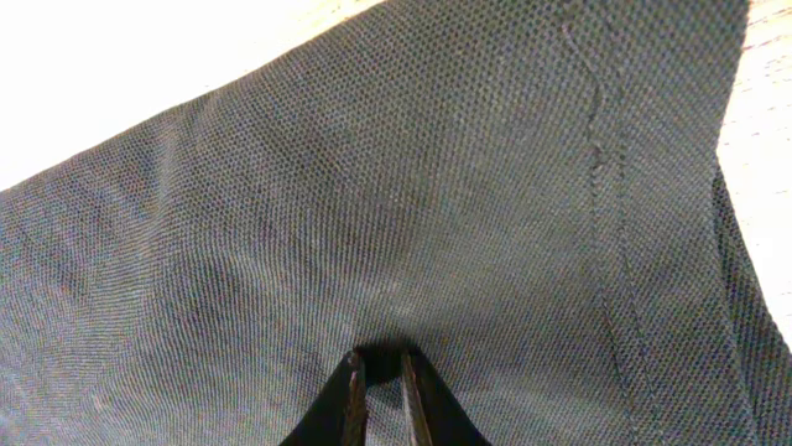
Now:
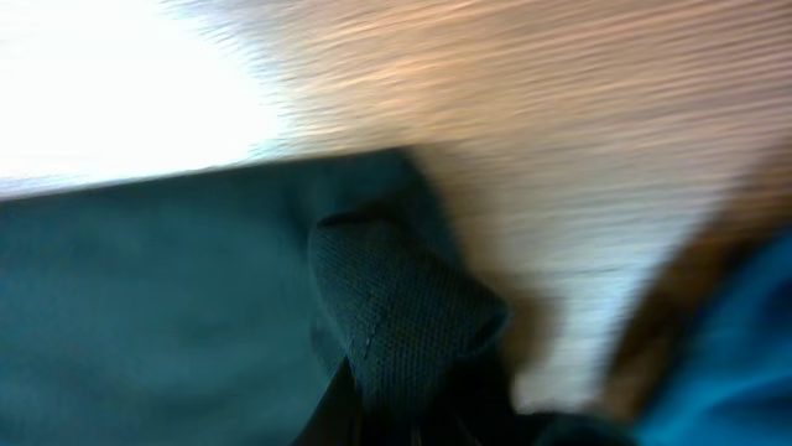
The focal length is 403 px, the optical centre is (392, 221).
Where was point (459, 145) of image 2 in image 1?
out of view
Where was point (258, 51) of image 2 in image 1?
out of view
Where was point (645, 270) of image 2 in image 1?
out of view
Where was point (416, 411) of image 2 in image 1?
on the gripper
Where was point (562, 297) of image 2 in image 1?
out of view
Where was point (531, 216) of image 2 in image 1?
out of view
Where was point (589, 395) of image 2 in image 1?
out of view
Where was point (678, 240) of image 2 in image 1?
out of view
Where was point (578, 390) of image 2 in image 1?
out of view
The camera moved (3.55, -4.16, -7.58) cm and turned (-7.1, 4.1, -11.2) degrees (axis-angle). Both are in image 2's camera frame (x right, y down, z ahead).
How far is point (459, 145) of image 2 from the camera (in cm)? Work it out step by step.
In image 1: out of view, so can't triangulate
Estimated depth ≈ 13.6 cm
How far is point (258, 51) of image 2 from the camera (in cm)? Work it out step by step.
In image 1: out of view, so can't triangulate
Estimated depth ≈ 13.7 cm
